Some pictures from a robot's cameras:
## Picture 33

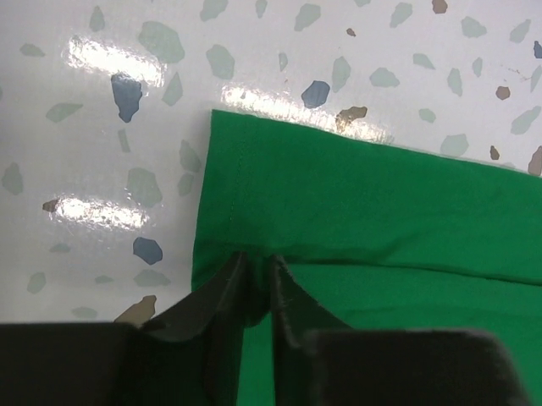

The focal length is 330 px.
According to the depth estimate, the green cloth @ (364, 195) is 0.176 metres from the camera.
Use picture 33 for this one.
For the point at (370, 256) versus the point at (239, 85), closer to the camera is the point at (239, 85).
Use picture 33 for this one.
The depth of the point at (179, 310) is 0.082 metres.
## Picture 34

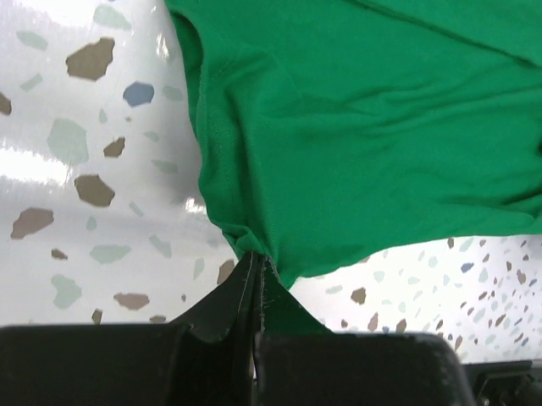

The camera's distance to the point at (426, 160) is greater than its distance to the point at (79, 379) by 0.238 metres.
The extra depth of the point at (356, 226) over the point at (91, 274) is 0.069 metres.
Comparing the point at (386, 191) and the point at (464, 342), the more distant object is the point at (464, 342).
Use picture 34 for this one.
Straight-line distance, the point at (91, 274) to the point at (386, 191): 0.214 metres.
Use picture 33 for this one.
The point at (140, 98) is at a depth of 0.147 metres.
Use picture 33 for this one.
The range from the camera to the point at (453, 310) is 0.209 metres.
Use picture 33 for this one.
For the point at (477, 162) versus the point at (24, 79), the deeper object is the point at (477, 162).
